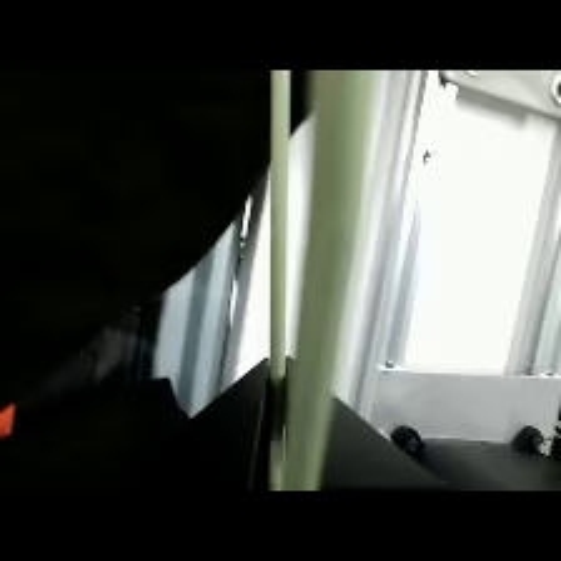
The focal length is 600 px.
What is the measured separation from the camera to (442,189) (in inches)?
13.46

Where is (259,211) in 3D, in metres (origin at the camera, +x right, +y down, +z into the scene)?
(-0.001, -0.039, 0.296)

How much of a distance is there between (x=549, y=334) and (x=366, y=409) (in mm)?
145

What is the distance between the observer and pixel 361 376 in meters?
0.343

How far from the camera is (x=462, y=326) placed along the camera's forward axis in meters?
0.367

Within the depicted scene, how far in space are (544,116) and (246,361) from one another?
0.758ft

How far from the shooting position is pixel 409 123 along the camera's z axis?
32.5 cm

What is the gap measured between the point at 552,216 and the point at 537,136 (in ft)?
0.172

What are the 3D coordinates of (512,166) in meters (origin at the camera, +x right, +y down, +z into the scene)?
(0.149, -0.074, 0.358)

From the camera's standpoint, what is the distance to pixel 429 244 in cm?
34.6

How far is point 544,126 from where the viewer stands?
1.183 feet

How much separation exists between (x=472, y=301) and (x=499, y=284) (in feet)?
0.075

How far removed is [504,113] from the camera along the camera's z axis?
1.142 feet

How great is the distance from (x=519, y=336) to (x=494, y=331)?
2.2 cm

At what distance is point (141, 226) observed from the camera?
0.258 m

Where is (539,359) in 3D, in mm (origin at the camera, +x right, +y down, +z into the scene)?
(184, 46, 399)

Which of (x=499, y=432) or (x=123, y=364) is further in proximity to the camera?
(x=499, y=432)

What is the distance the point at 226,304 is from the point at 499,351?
0.627 ft

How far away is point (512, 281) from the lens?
1.235ft
